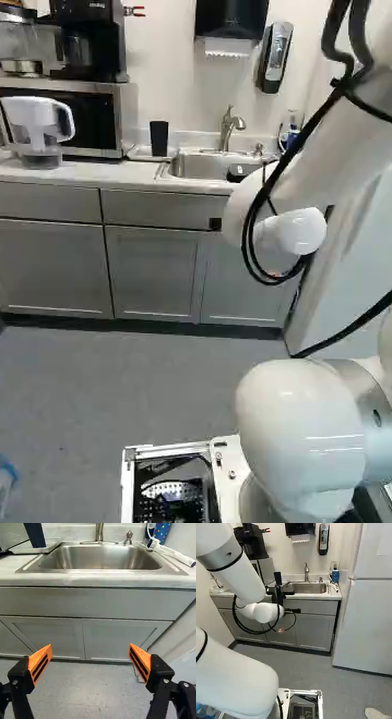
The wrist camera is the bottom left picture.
**Question:** Could you estimate how far the metal sink at column 102, row 557 is from the camera? Answer in mm.
**Answer:** About 695 mm.

**Question:** What is the true 3D distance from the spot at pixel column 9, row 712 to the light tray at column 36, row 550? Answer in mm.
**Answer:** About 1174 mm.

**Question:** Could you estimate how far the spot at pixel column 174, row 714 is from the camera? Answer in mm.
**Answer:** About 759 mm.

**Question:** Give me the depth of the light tray at column 36, row 550. Answer in mm.
**Answer:** About 490 mm.

